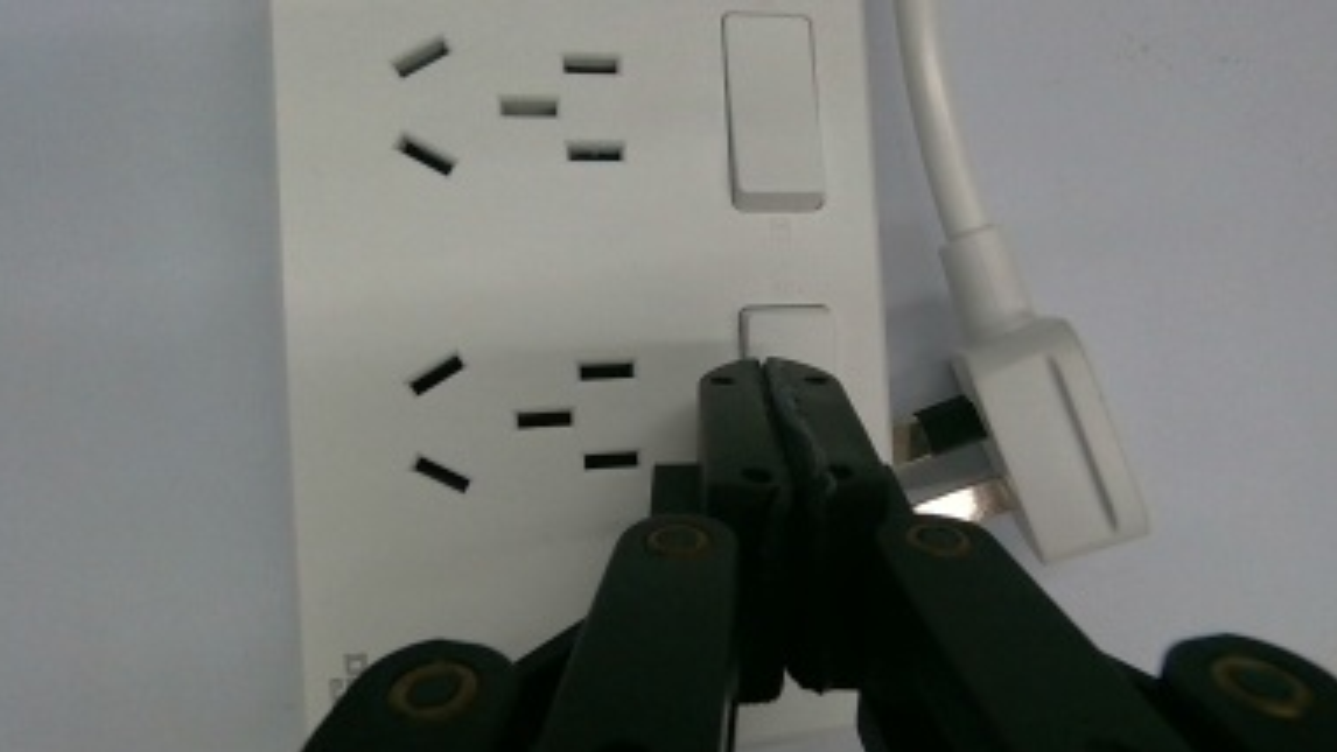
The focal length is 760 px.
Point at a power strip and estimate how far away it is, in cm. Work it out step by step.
Location: (572, 166)
Endpoints: (287, 362), (882, 334)
Size in the image = √((882 − 287)² + (362 − 334)²) = 596 px
Physical size ≈ 8.3 cm
Distance = focal length × physical size ÷ size in the image = 760 × 8.3 ÷ 596 = 10.6 cm
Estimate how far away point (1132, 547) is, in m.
0.147
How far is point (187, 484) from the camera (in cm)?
11.9
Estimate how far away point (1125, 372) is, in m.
0.148
